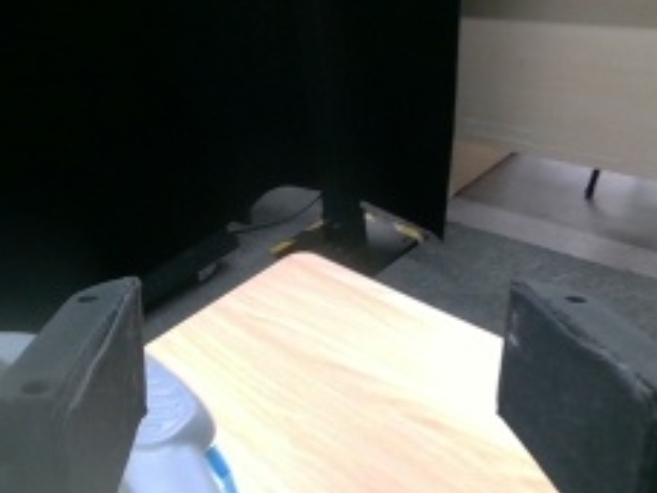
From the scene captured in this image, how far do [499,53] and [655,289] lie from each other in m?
0.703

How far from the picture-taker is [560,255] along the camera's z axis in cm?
180.2

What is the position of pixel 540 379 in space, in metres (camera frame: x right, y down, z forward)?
(0.030, 0.019, 0.093)

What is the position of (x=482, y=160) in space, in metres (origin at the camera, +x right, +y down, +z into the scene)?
(0.515, -0.290, 2.211)

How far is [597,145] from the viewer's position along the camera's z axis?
1.598 meters

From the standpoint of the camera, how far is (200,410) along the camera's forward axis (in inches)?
6.59

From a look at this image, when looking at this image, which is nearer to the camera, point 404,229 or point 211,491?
point 211,491

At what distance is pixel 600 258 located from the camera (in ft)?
5.786

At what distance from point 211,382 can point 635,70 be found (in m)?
1.294

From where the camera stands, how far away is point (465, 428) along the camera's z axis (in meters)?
0.474

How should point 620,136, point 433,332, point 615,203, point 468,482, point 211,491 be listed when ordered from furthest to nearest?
point 615,203 → point 620,136 → point 433,332 → point 468,482 → point 211,491

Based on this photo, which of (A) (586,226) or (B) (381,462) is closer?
(B) (381,462)

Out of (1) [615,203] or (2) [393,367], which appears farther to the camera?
(1) [615,203]

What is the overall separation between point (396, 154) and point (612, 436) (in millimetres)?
1539

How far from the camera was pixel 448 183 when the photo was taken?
5.125 ft

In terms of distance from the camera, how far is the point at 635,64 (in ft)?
4.774

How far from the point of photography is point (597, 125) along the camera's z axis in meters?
1.575

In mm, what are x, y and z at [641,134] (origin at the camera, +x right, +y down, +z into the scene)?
(708, -254, 1520)

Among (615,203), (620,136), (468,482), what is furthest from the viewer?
(615,203)

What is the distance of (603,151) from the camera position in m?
1.595

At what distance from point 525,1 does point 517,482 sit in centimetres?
137.5

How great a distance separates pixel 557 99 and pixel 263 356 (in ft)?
4.220

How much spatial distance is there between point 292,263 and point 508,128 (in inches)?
47.22
